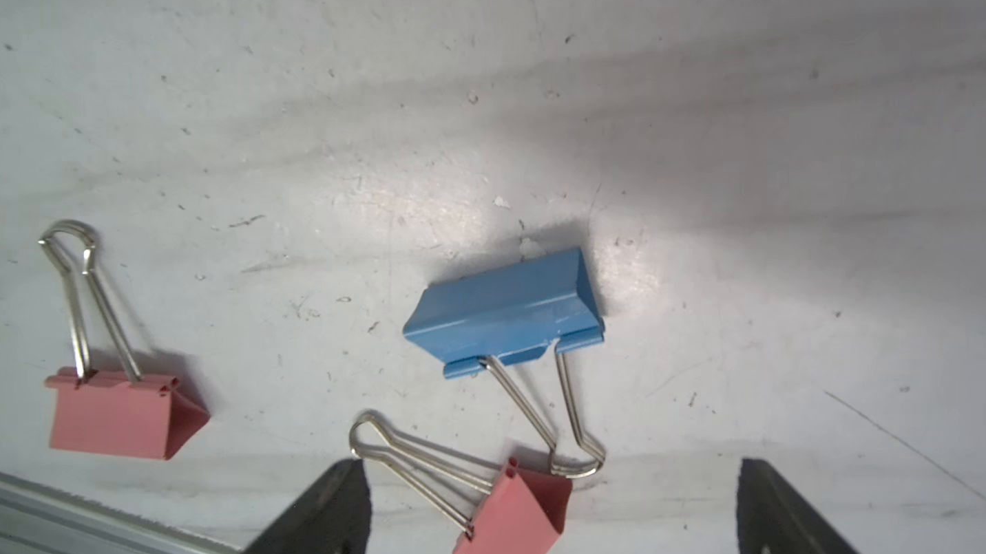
If I want the fingers aimed exactly at the salmon clip @ (519, 524), how do I shift them without going forward?
a) 1 cm to the left, 7 cm down b) 1 cm to the left, 7 cm up
-> a
how far ahead along the gripper direction is the salmon clip @ (519, 524)
a) 4 cm b) 2 cm
-> a
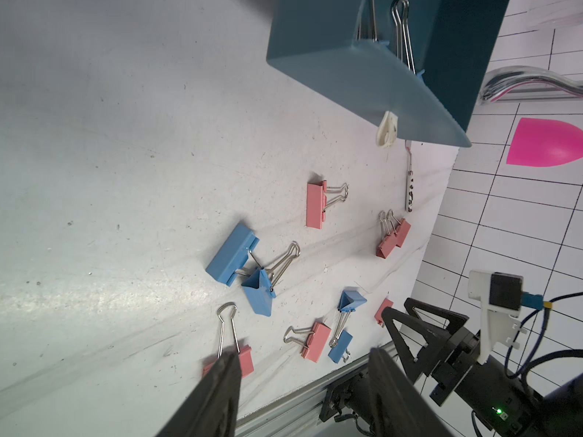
If I want the fingers aimed exactly at the open drawer @ (352, 75), how do I shift them without going forward?
a) 3 cm to the right, 9 cm down b) 3 cm to the left, 9 cm down c) 3 cm to the left, 9 cm up d) 3 cm to the right, 9 cm up
-> d
how far ahead along the gripper direction is the open drawer @ (352, 75)
a) 8 cm b) 12 cm
-> a
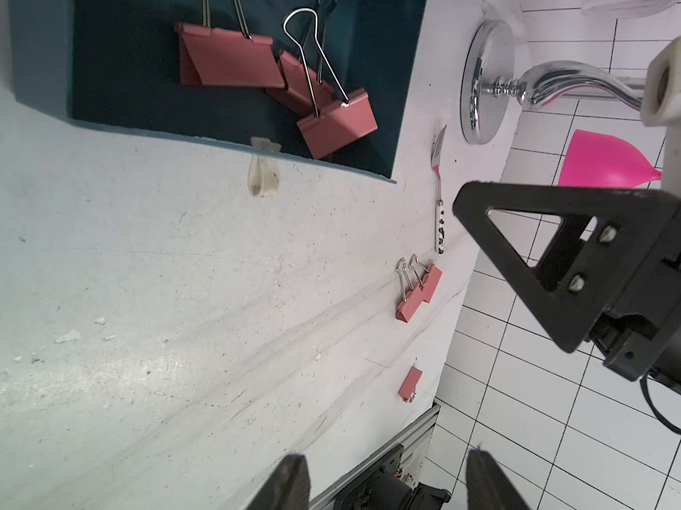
how far ahead along the gripper direction is the fork @ (439, 201)
a) 61 cm b) 91 cm c) 41 cm d) 28 cm
-> c
